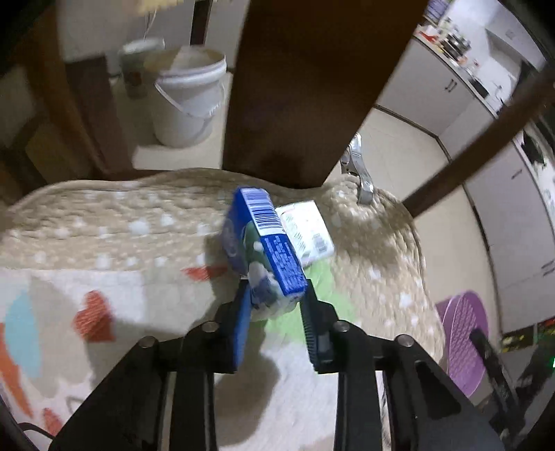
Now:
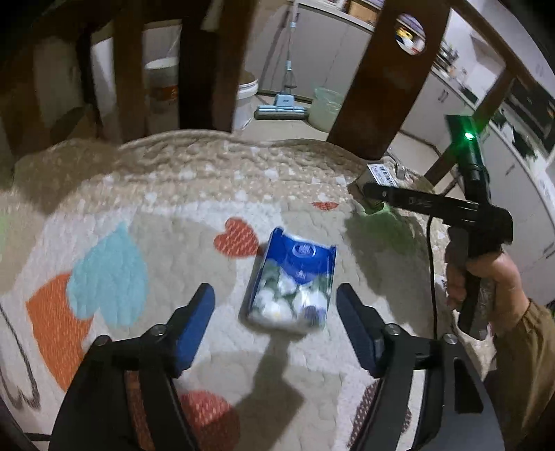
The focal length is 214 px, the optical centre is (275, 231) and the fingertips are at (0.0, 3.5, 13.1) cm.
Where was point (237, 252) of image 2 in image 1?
[93, 334]
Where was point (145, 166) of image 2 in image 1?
[32, 224]
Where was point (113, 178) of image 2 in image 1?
[17, 233]
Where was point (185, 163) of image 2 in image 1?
[60, 218]
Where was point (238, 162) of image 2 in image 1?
[104, 214]
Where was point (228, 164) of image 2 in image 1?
[95, 218]
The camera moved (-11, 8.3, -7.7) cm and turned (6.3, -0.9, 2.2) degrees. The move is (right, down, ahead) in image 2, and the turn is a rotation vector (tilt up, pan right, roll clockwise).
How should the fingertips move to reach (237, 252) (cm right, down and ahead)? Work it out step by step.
Same point in image 1: (93, 334)
Lens distortion: too large to triangulate
Depth by eye ≈ 17.8 cm
Right of the camera = (x - centre x) * depth / focal length = (237 - 275) * 17.8 / 214 = -3.2 cm
Down from the camera = (y - centre y) * depth / focal length = (252 - 231) * 17.8 / 214 = 1.7 cm
From the fingertips = (right, down, depth) - fingertips = (-3.2, 1.7, 17.8) - (0.0, 3.5, 13.1) = (-3.2, -1.8, 4.7) cm
Is that point where the fingertips would close? no
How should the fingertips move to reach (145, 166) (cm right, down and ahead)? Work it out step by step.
Same point in image 1: (32, 224)
Lens distortion: too large to triangulate
Depth by eye ≈ 18.7 cm
Right of the camera ≈ -13.7 cm
Down from the camera ≈ -6.8 cm
From the fingertips = (right, down, depth) - fingertips = (-13.7, -6.8, 18.7) - (0.0, 3.5, 13.1) = (-13.7, -10.3, 5.6) cm
Is that point where the fingertips would close? no
